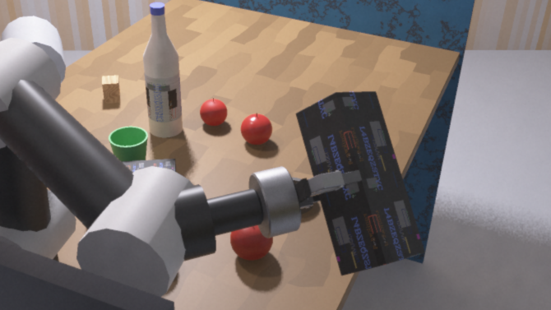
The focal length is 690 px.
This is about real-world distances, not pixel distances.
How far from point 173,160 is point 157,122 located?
189mm

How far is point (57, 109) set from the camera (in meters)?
0.828

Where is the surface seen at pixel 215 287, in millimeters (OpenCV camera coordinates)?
(-101, 226, 1175)

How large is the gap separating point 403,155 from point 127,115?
0.652 m

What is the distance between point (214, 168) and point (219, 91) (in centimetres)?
33.5

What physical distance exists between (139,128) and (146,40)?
0.616 metres

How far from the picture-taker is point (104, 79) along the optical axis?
166.6 cm

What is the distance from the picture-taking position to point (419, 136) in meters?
1.592

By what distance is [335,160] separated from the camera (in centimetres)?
80.4

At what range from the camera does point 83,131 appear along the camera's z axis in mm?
811

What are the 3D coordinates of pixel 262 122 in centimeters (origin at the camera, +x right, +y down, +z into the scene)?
(-2.8, -7.2, 150.8)

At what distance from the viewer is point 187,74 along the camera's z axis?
181.4cm

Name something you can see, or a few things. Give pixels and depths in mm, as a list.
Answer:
- cup (127, 140): 1448 mm
- box (368, 204): 772 mm
- bottle (162, 78): 1474 mm
- block (111, 89): 1658 mm

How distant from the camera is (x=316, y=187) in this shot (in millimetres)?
734

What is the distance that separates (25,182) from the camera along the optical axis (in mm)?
928
